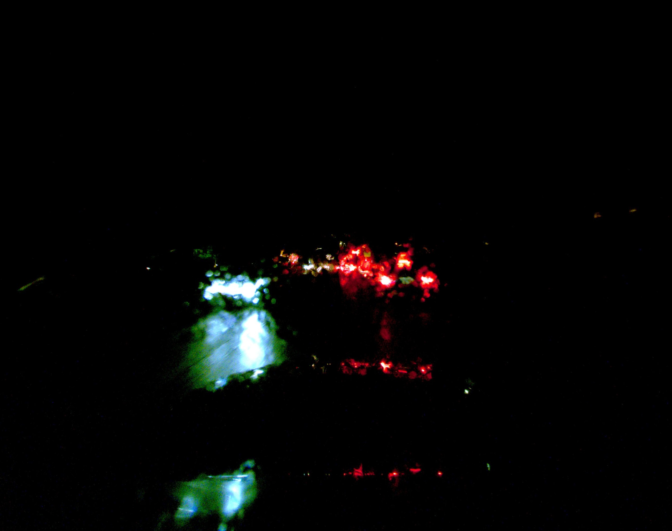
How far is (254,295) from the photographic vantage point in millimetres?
10674

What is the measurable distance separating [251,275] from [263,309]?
15.5 ft

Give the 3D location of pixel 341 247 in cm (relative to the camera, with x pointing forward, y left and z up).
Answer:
(6433, -22, 407)

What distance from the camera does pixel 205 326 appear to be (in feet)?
21.1

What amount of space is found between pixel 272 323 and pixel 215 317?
2.12m

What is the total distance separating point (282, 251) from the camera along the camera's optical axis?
5896cm

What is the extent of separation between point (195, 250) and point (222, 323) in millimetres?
49582

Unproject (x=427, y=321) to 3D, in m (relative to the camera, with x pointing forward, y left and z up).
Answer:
(6.69, -2.32, -1.51)

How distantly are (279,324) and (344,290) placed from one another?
26.2 feet

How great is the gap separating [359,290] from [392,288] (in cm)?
537

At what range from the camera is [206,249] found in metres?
50.3

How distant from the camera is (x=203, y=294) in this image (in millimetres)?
13613

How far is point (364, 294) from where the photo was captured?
41.7 ft

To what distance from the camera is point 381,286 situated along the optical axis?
9562mm

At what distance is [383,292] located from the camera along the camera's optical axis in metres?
9.36

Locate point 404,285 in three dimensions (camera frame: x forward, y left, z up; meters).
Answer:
(9.27, -2.37, -0.78)

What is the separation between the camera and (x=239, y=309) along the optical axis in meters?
10.4
